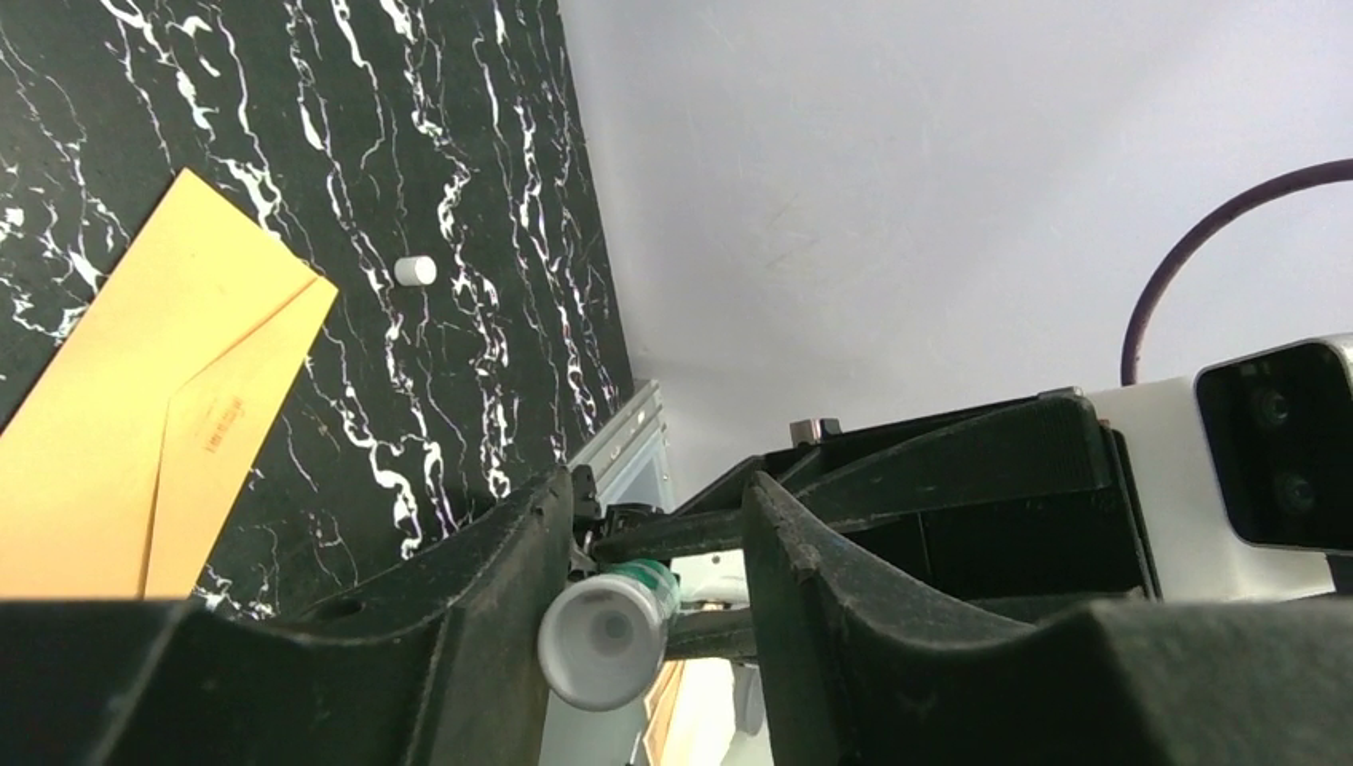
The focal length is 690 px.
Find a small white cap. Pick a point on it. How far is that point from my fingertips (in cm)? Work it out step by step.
Where the fingertips would meet: at (652, 472), depth ≈ 14.9 cm
Small white cap: at (603, 631), depth ≈ 11.4 cm
Ahead = object depth − fingertip depth = 11.4 − 14.9 = -3.5 cm
Right of the fingertips ≈ -0.8 cm
Down from the fingertips ≈ 2.2 cm
Straight-line distance = √(ahead² + right² + down²) = √((-3.5)² + (-0.8)² + 2.2²) = 4.2 cm
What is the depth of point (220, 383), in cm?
37.5
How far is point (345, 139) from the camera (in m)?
0.453
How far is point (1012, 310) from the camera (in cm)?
67.1
